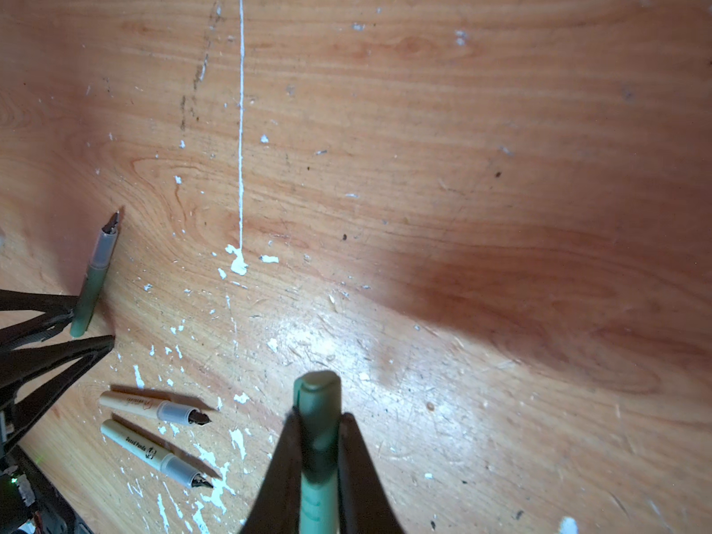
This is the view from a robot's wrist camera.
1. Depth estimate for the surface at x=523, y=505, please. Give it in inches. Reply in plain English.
The camera sees the surface at x=523, y=505 at a depth of 5.0 inches.
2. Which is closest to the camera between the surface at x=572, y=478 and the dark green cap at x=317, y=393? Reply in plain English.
In the comparison between the surface at x=572, y=478 and the dark green cap at x=317, y=393, the closer to the camera is the dark green cap at x=317, y=393.
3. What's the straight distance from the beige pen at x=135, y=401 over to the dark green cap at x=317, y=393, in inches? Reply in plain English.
The beige pen at x=135, y=401 and the dark green cap at x=317, y=393 sit about 7.8 inches from each other.
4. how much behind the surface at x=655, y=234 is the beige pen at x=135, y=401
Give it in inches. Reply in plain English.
Behind the surface at x=655, y=234, at a greater camera distance, sits the beige pen at x=135, y=401, by 4.1 inches.
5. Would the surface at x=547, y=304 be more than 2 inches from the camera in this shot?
yes
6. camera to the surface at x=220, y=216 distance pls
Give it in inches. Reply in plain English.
Measured from the camera, the surface at x=220, y=216 is 5.9 inches away.
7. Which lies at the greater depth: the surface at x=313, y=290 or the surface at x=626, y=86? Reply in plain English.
As for the surface at x=313, y=290 and the surface at x=626, y=86, the farther away is the surface at x=313, y=290.
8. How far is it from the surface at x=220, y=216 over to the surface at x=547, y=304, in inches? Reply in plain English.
The actual distance between the surface at x=220, y=216 and the surface at x=547, y=304 is close to 5.8 inches.
